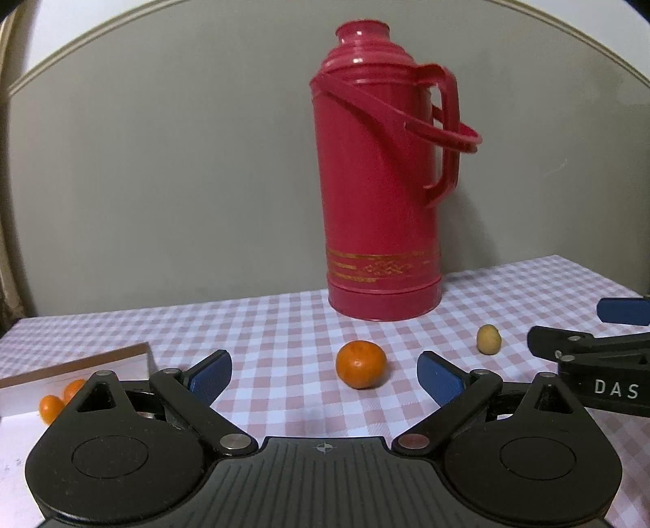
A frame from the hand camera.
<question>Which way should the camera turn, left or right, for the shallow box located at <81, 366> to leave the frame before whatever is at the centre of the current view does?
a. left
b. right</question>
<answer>b</answer>
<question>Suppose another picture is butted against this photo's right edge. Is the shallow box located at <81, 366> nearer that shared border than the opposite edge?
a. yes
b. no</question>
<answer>b</answer>
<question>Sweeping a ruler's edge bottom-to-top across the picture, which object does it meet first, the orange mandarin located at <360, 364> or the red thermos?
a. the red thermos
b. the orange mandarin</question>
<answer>b</answer>
